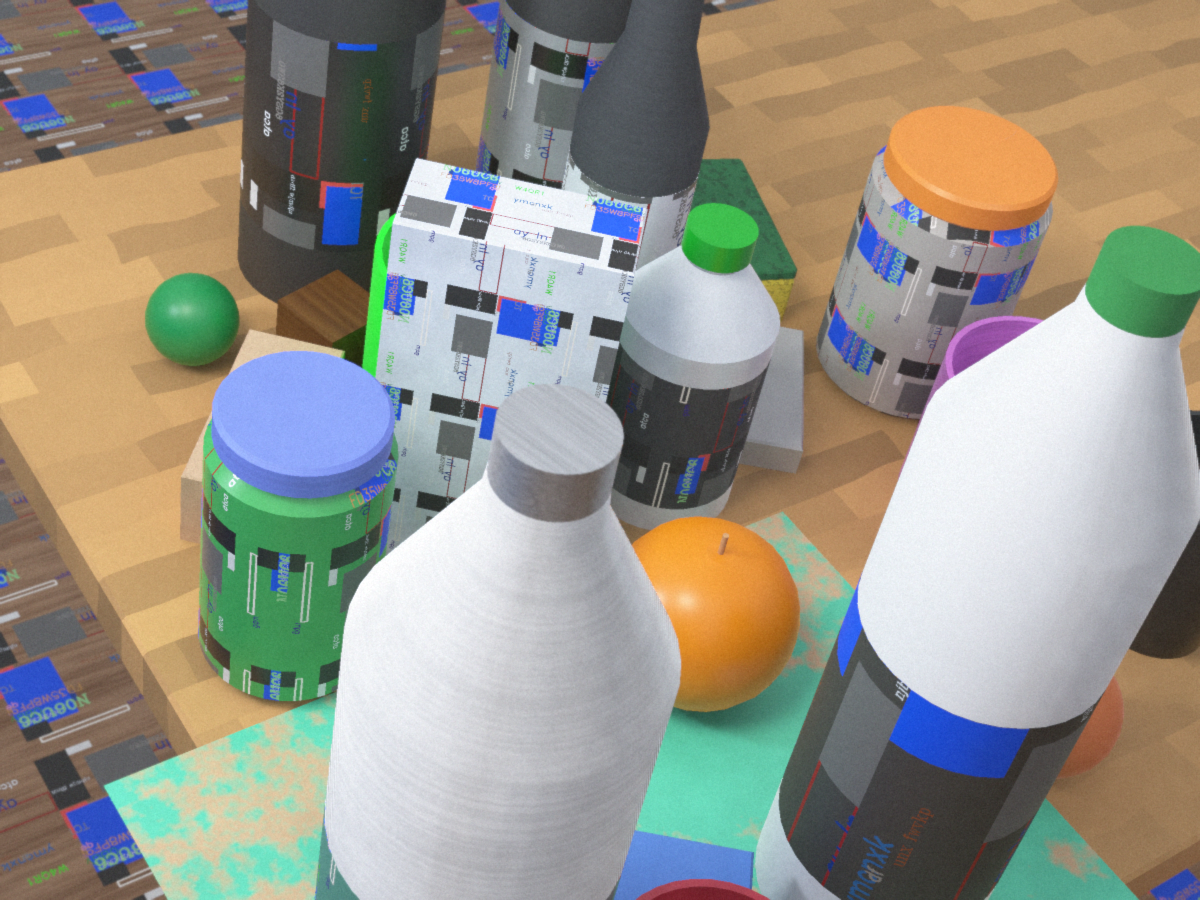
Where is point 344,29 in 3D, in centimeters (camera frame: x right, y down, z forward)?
(-10.9, -18.0, 81.0)

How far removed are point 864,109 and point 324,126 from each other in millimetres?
409

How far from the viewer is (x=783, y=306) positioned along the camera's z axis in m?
0.964

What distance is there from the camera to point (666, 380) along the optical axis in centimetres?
79.4

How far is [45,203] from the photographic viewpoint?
94.7cm

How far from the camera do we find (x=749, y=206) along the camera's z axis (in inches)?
38.62

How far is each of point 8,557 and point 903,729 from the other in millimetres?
1448

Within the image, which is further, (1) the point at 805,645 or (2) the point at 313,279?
(2) the point at 313,279

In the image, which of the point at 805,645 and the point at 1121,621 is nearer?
the point at 1121,621

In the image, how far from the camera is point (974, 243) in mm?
855

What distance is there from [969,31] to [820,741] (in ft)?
2.272

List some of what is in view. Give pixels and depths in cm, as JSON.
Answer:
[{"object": "bottle", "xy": [998, 595], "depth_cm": 56.3}]

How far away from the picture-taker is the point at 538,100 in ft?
2.891

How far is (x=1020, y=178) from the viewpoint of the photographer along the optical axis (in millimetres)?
864

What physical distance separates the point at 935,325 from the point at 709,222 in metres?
0.162

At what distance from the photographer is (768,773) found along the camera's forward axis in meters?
0.767

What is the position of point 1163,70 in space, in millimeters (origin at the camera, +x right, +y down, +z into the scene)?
(366, -246, 1226)

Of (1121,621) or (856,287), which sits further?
(856,287)
